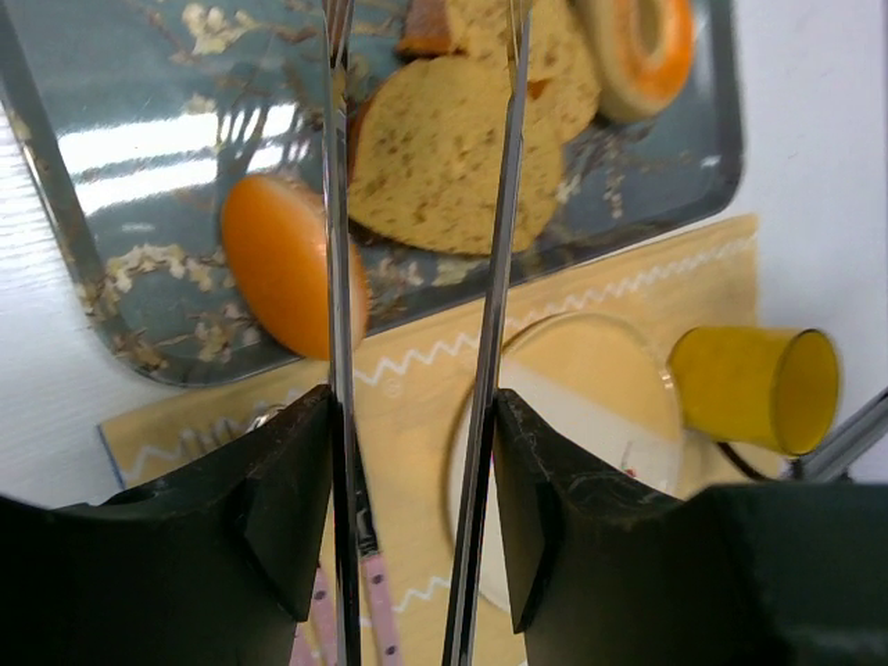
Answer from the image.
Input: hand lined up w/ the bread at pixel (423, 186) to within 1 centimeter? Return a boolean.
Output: false
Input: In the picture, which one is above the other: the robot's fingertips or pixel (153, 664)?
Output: the robot's fingertips
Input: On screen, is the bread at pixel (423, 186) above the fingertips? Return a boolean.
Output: true
